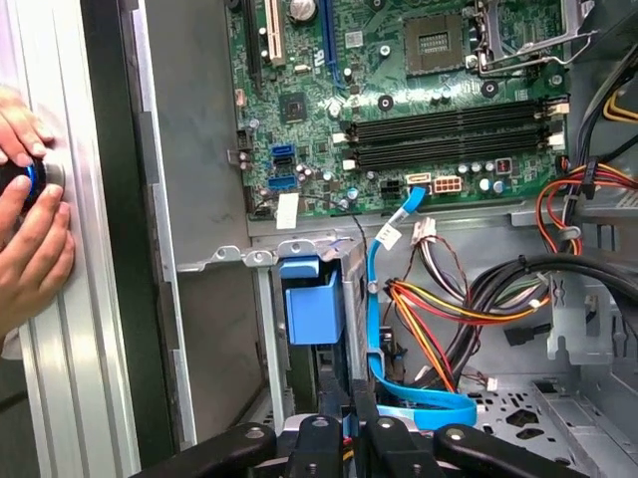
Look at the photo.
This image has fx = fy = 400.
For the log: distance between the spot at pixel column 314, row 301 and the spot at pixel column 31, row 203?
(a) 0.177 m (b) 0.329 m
(b)
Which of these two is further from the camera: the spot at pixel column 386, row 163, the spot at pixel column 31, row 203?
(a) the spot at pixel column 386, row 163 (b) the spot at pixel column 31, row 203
(b)
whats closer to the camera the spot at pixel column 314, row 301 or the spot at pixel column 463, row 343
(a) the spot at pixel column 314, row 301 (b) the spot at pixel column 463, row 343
(a)
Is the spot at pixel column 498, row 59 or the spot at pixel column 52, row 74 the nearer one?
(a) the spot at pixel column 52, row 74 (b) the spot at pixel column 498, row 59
(b)
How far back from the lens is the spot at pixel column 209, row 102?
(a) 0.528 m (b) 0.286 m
(b)
